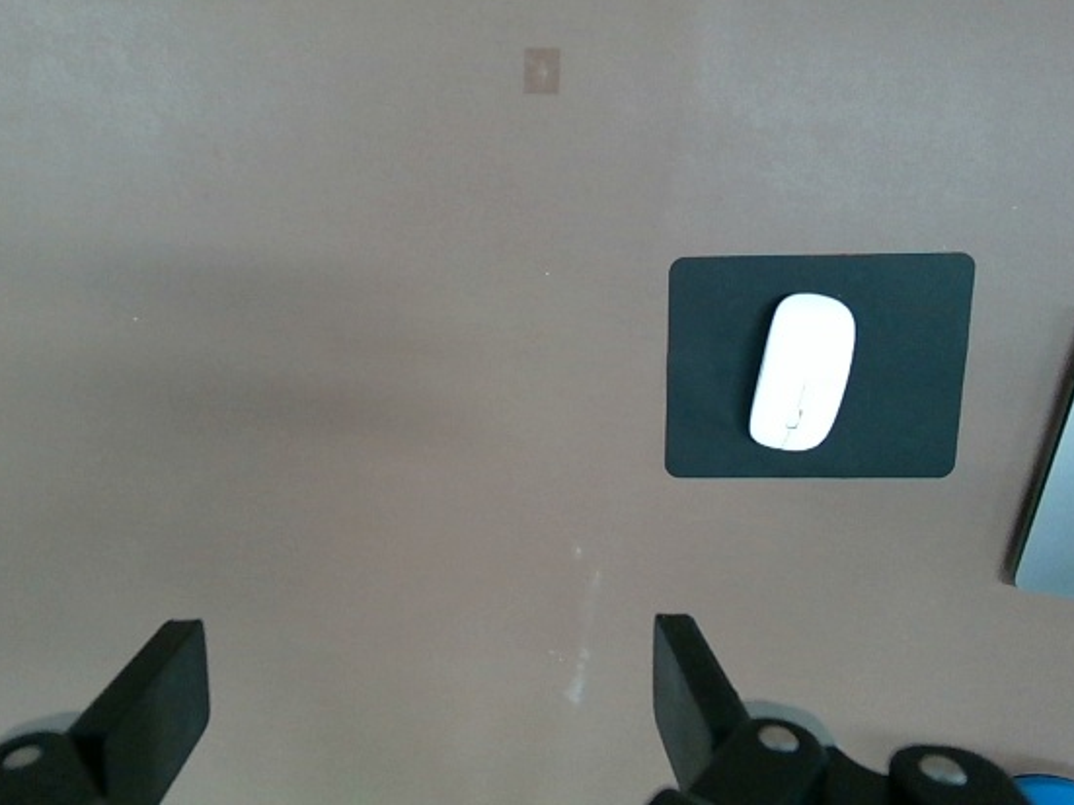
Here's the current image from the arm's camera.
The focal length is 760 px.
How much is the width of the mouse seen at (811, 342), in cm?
5.8 cm
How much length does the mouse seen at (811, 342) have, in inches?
4.3 in
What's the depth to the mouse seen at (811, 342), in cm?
50.9 cm
